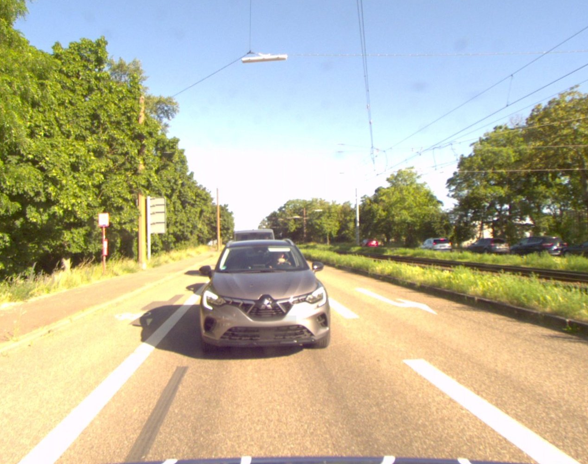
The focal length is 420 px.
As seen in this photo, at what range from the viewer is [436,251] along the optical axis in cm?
3124

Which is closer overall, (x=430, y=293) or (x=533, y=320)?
(x=533, y=320)

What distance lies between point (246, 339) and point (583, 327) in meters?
5.44

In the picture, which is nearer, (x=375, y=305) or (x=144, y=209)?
(x=375, y=305)

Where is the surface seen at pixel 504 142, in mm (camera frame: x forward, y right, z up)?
(46604, 21154, 9116)

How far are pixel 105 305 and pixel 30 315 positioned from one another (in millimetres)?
1898

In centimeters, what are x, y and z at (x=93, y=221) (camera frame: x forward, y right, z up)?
(2293, -1151, 60)

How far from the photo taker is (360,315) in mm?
9352

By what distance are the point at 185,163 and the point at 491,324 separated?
141ft

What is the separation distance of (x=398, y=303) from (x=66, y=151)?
35.8 ft

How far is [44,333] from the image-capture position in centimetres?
740

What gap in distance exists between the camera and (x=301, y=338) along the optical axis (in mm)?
5132

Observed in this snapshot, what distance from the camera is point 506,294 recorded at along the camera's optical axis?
9.42 m

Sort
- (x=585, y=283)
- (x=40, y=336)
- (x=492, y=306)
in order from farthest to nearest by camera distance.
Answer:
(x=585, y=283) → (x=492, y=306) → (x=40, y=336)

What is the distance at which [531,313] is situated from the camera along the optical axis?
820cm

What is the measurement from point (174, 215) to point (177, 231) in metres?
1.95

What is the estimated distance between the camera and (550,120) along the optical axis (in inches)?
1499

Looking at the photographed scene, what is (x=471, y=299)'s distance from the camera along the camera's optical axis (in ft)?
33.5

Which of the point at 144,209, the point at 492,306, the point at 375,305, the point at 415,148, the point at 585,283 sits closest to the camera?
the point at 492,306

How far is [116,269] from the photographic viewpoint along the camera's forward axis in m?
20.4

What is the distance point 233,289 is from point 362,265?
14295mm

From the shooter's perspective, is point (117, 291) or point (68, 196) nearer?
point (68, 196)

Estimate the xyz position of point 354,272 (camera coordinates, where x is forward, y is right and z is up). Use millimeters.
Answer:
(19991, 2660, -1904)
